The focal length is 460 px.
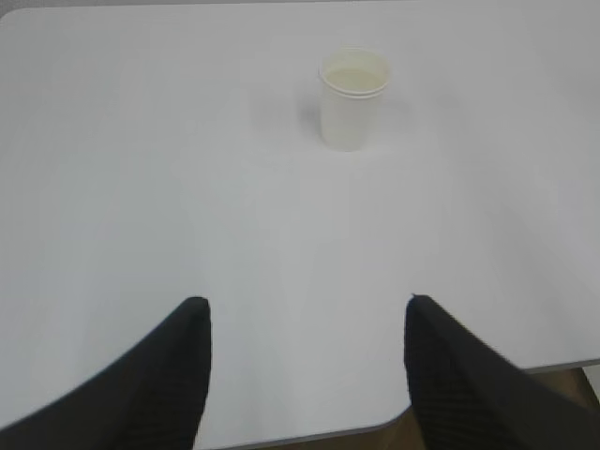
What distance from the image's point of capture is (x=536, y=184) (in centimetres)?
48.7

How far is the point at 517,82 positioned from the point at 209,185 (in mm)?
415

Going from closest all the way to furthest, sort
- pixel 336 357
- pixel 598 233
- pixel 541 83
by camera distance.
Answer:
1. pixel 336 357
2. pixel 598 233
3. pixel 541 83

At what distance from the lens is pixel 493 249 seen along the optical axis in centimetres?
43.4

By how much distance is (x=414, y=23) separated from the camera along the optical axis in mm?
673

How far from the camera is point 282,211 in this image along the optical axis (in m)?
0.452

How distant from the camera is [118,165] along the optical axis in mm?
480

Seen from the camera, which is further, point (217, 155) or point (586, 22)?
point (586, 22)

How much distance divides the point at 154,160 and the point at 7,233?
0.149 metres

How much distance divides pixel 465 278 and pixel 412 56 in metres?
0.339

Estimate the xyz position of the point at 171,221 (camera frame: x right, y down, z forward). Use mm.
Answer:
(-123, 11, 438)

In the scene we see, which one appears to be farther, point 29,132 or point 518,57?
point 518,57

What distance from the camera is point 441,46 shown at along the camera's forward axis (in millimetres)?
641

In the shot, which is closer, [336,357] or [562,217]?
[336,357]

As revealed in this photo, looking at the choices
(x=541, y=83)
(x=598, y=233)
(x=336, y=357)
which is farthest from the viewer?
(x=541, y=83)

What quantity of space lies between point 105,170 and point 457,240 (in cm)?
35.7

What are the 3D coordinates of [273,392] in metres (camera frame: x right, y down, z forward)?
(-0.020, 0.137, 0.347)

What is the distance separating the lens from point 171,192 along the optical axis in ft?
1.512

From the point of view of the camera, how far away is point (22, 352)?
35.7 cm

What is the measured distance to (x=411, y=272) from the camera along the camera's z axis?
41.6cm

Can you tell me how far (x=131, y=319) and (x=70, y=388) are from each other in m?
0.064

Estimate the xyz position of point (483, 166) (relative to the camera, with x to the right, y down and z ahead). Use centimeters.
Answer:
(19.8, -4.7, 50.0)

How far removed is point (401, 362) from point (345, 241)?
11.9 centimetres
